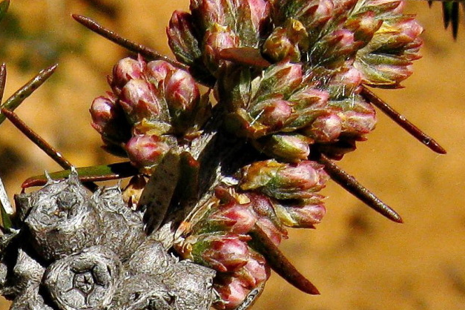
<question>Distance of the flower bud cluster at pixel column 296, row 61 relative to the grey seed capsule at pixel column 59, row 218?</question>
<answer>17 millimetres</answer>
